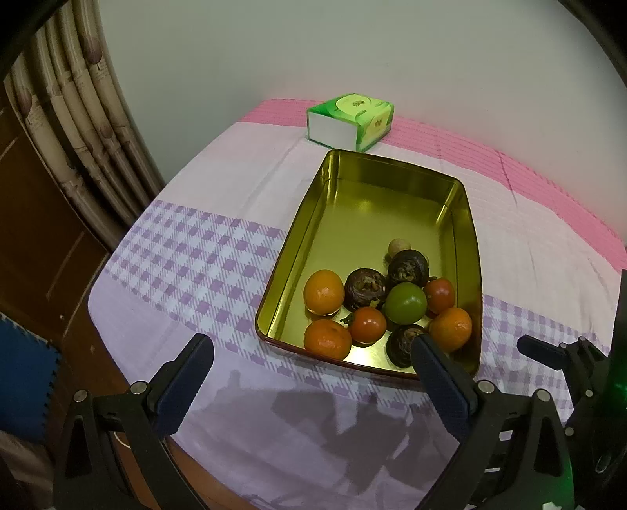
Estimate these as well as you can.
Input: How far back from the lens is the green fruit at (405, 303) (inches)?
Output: 7 inches
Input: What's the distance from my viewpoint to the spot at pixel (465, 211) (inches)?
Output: 9 inches
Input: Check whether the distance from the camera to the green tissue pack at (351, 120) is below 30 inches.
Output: yep
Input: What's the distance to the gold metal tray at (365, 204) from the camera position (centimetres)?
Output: 29 centimetres
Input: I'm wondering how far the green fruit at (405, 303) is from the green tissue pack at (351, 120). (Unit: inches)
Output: 10 inches
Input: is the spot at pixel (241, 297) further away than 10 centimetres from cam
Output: yep
